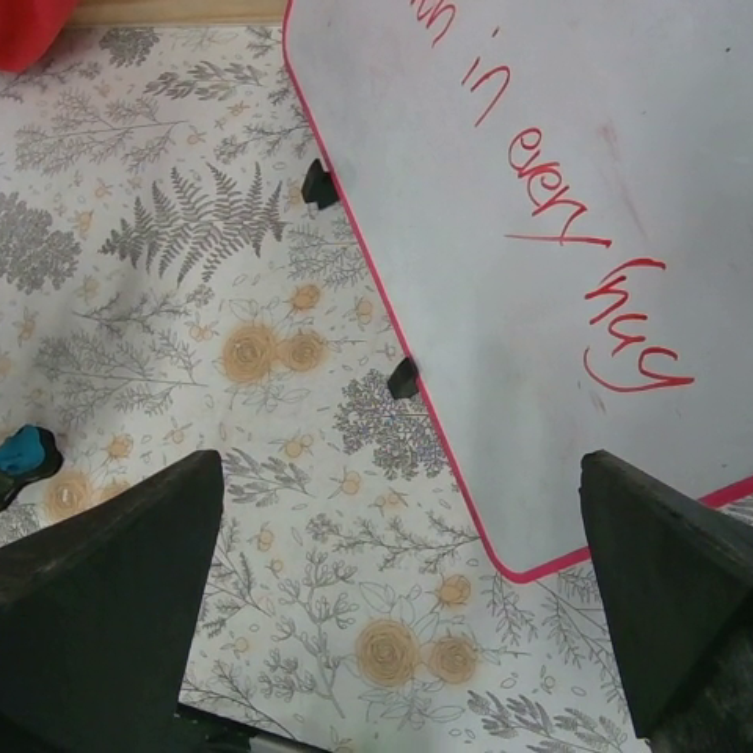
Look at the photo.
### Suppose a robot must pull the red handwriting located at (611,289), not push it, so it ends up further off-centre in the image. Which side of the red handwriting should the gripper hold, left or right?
right

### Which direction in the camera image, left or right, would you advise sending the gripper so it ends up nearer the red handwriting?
right

